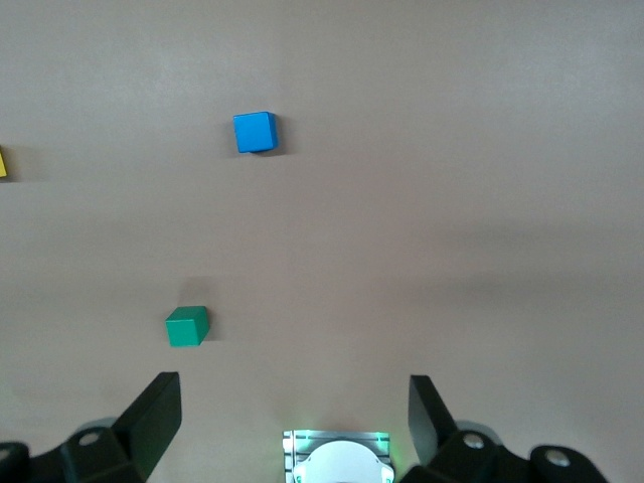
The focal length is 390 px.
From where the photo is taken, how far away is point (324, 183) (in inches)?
23.20

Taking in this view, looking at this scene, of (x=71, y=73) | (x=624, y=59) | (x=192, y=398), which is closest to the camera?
(x=624, y=59)

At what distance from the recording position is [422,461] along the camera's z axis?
0.13 meters

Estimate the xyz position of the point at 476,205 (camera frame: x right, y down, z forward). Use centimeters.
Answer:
(22.9, -5.6, 58.6)

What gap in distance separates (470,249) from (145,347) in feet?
1.88

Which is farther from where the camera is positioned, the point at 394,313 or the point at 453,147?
the point at 394,313

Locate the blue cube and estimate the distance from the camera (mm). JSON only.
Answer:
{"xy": [256, 133], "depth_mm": 527}

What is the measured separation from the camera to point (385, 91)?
0.55 meters

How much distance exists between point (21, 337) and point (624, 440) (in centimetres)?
108.4

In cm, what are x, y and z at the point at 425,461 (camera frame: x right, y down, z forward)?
(3.3, 7.2, 12.8)

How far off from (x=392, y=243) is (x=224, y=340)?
33.0 centimetres

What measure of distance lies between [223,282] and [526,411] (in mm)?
571

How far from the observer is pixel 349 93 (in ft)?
1.81

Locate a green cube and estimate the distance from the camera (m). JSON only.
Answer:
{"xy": [187, 326], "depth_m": 0.606}

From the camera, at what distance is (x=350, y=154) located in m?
0.58

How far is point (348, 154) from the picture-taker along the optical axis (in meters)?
0.58

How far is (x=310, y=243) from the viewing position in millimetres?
614

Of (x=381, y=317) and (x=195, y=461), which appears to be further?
(x=195, y=461)

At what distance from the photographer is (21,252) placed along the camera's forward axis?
64.1cm
